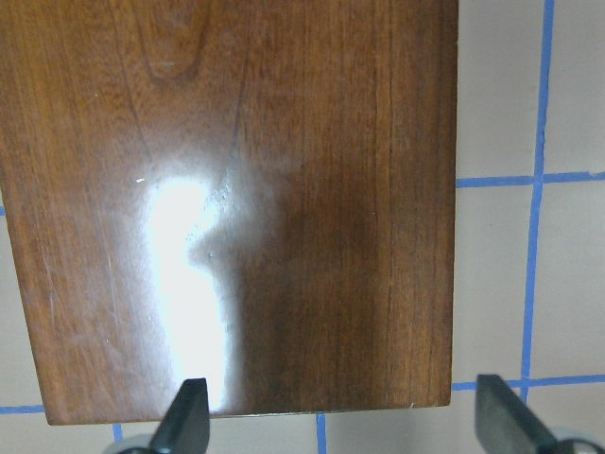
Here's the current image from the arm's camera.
the spot at pixel x=423, y=337/the spot at pixel x=484, y=92 farther from lens: the spot at pixel x=484, y=92
the spot at pixel x=413, y=66 or the spot at pixel x=34, y=431 in front: the spot at pixel x=413, y=66
the spot at pixel x=34, y=431 / the spot at pixel x=241, y=38 distance: 0.53m
the spot at pixel x=241, y=38 depth (from camera): 0.23m
nearer item, the spot at pixel x=248, y=134 vs the spot at pixel x=470, y=379: the spot at pixel x=248, y=134
real distance the spot at pixel x=423, y=337 to the spot at pixel x=484, y=92: 0.29m
